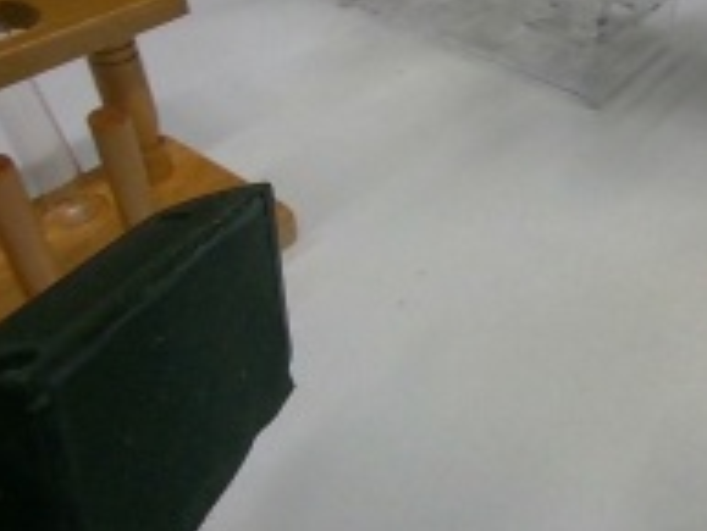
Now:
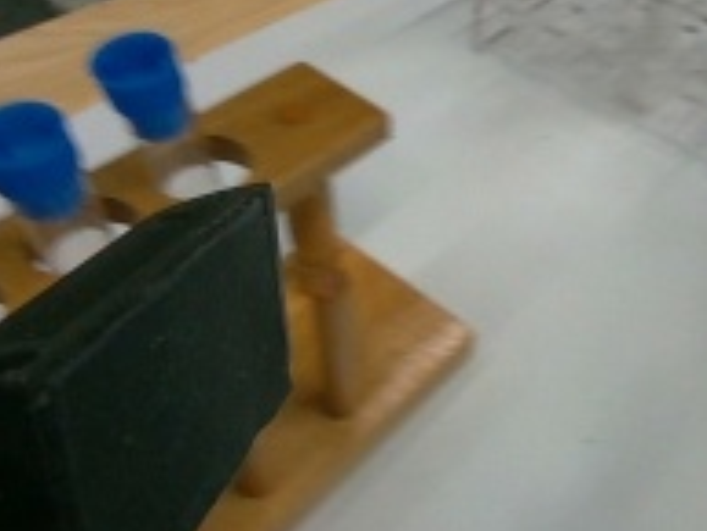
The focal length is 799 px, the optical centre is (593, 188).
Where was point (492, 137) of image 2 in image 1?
[347, 72]
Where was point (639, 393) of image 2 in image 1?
[458, 267]
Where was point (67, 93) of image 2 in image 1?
out of view
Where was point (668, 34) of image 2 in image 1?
out of view
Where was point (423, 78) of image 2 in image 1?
[287, 29]
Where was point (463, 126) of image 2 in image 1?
[320, 65]
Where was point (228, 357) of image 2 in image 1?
on the gripper
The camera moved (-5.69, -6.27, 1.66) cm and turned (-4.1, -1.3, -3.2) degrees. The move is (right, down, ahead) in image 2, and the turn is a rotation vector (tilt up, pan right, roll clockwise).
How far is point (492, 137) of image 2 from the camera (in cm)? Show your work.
Match in image 1: (347, 72)
Lens distortion: small
Corrected for the turn = (347, 72) rotated by (4.1, 1.3, 3.2) degrees = (372, 1)
Disparity in y = 1 - 137 = -136 px
Pixels from centre = 1 - 188 = -187 px
Depth = (focal length * move down - pixels from centre * move ahead) / disparity = (799 * (-6.27) - (-187) * 1.66) / (-136) = (-5009.73 - (-310.42)) / (-136) = -4699.31 / (-136) = 34.6 cm
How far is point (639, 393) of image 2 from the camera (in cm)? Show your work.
Match in image 1: (458, 267)
Lens distortion: small
Corrected for the turn = (458, 267) rotated by (4.1, 1.3, 3.2) degrees = (475, 202)
Disparity in y = 202 - 393 = -191 px
Pixels from centre = 202 - 188 = 14 px
Depth = (focal length * move down - pixels from centre * move ahead) / disparity = (799 * (-6.27) - 14 * 1.66) / (-191) = (-5009.73 - 23.24) / (-191) = -5032.97 / (-191) = 26.4 cm
